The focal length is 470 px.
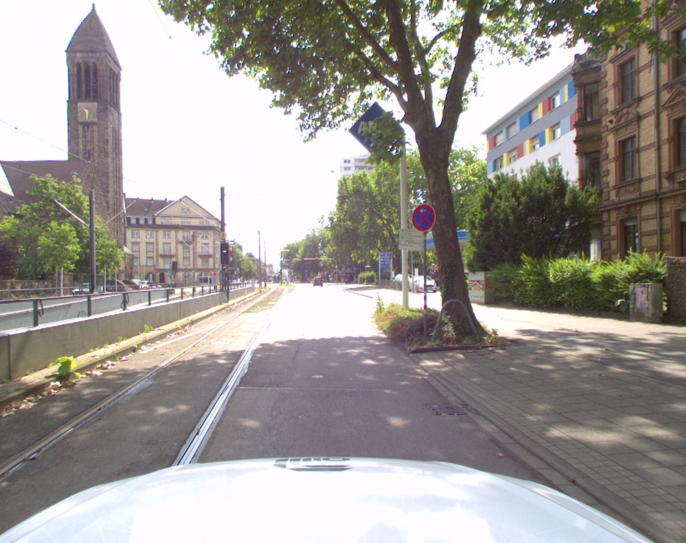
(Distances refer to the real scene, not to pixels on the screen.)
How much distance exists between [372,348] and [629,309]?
8.57m

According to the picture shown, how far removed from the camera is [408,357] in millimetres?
9206

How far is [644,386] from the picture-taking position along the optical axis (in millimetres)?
6148

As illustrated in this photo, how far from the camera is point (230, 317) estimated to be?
18.3 metres

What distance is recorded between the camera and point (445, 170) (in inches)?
452

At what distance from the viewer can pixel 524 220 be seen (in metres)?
21.4

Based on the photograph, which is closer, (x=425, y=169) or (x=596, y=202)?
(x=425, y=169)

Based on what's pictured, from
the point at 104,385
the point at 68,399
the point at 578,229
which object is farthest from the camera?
the point at 578,229

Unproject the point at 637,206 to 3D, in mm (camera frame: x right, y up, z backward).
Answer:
(12969, 2849, -21998)

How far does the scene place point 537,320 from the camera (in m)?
14.4

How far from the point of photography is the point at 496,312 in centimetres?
1711

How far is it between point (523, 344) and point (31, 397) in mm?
8556

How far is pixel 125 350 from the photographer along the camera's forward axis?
9163mm

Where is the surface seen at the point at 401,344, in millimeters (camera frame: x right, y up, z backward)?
(1223, -1567, -10191)

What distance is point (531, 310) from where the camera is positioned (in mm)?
17960

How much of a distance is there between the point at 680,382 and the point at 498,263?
56.8 ft

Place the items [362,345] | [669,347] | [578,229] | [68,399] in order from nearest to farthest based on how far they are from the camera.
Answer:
[68,399], [669,347], [362,345], [578,229]

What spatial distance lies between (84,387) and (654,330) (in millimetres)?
11800

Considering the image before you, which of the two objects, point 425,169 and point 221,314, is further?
point 221,314

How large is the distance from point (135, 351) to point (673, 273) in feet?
44.5

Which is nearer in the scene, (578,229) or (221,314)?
(221,314)

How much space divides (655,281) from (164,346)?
41.5 feet

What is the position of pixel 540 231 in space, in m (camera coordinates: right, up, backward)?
(8.30, 1.66, -20.74)
